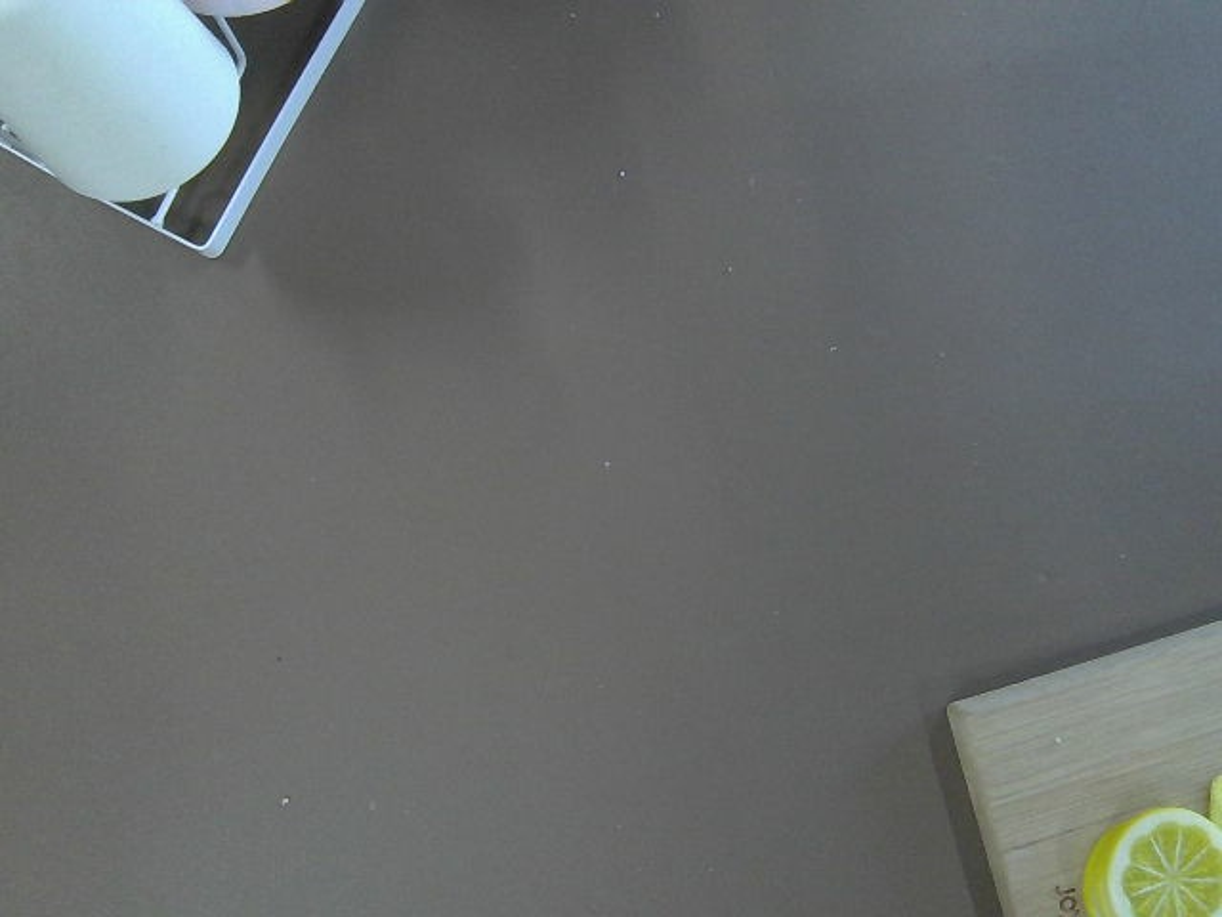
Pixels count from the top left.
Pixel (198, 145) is 9.4 centimeters above the counter.
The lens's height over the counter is 40.3 centimeters.
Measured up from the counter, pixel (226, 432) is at 0.0 centimeters.
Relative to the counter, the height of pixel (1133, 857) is 3.3 centimeters.
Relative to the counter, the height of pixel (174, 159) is 9.6 centimeters.
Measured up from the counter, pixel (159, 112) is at 11.1 centimeters.
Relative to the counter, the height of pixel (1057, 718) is 1.7 centimeters.
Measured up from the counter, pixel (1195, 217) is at 0.0 centimeters.
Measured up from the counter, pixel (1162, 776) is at 1.7 centimeters.
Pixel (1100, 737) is 1.7 centimeters above the counter.
